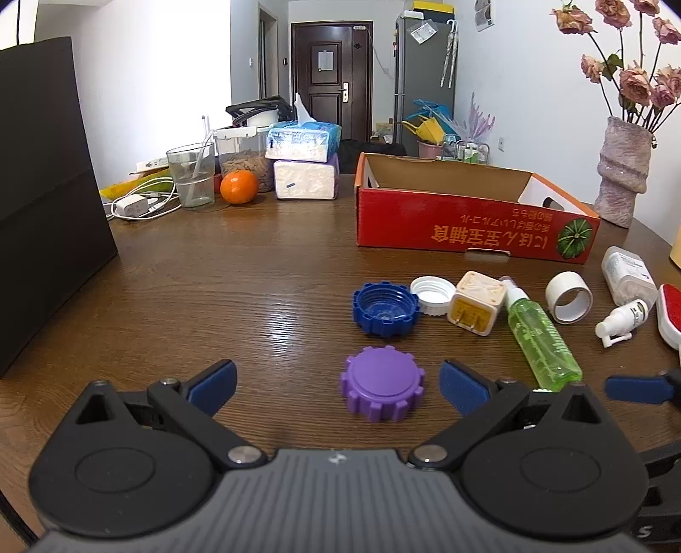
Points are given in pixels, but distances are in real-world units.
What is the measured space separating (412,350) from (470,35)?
2.791m

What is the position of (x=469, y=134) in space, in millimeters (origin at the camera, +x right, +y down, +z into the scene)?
(1040, -1189, 2186)

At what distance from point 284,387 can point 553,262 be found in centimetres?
35.8

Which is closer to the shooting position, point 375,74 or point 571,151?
point 571,151

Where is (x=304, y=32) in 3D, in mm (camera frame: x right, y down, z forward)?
(-490, -3574, 3468)

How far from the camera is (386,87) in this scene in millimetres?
3875

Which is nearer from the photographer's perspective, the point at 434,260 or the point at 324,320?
the point at 324,320

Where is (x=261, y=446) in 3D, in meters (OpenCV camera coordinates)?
(-0.045, 0.094, 0.163)

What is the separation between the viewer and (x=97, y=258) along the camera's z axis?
324 millimetres

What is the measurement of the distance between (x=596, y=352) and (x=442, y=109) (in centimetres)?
260.4

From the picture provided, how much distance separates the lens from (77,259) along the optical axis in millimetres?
287

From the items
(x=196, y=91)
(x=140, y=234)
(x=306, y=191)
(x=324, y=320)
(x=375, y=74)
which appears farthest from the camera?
(x=375, y=74)

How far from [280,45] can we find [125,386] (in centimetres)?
444.2

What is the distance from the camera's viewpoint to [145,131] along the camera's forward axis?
2357mm

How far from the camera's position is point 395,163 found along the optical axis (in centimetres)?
51.2

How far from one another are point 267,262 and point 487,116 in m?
2.160

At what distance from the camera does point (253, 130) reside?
1.561 ft

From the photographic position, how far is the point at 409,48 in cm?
227.9

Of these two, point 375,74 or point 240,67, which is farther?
point 375,74

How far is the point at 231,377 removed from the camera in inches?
5.13

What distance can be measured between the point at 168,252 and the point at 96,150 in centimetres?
344.7

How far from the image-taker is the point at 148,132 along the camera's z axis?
2.364 metres

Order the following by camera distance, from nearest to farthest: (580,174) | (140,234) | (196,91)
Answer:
(140,234) < (580,174) < (196,91)
